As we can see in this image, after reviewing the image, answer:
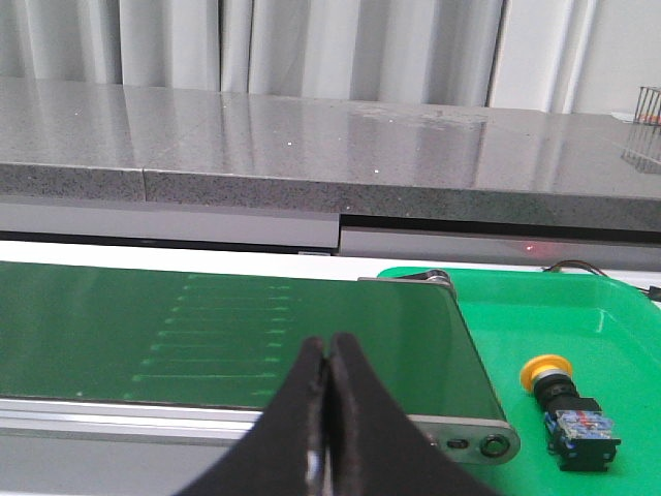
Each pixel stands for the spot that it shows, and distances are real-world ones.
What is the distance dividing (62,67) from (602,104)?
1.194 meters

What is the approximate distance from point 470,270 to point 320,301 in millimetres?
206

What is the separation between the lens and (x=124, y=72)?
1122 millimetres

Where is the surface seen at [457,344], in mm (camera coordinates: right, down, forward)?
(86, 72, 339)

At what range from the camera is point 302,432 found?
75 mm

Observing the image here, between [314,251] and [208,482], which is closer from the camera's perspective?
[208,482]

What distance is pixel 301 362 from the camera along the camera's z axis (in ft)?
0.319

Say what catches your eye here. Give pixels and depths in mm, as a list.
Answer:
- button [567, 401]: 349 mm
- green tray [620, 321]: 495 mm

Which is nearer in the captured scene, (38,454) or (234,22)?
(38,454)

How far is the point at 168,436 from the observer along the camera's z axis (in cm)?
27.8

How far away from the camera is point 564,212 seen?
1.888 ft

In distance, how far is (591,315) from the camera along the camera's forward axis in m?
0.513

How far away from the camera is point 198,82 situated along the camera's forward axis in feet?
3.674

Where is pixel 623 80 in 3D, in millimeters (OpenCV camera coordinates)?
(640, -337, 1109)

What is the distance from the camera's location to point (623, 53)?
1.086 m

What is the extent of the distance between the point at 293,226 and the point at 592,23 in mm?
865

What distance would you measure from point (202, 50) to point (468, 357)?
961 mm

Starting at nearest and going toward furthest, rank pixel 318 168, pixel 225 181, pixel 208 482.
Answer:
1. pixel 208 482
2. pixel 225 181
3. pixel 318 168
